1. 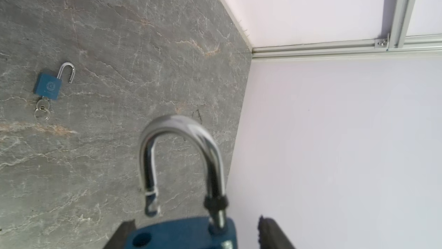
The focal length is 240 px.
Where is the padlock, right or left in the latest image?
left

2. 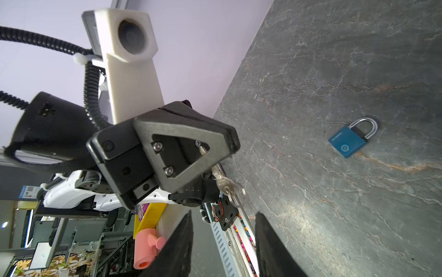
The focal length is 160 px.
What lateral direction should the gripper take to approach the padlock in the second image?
right

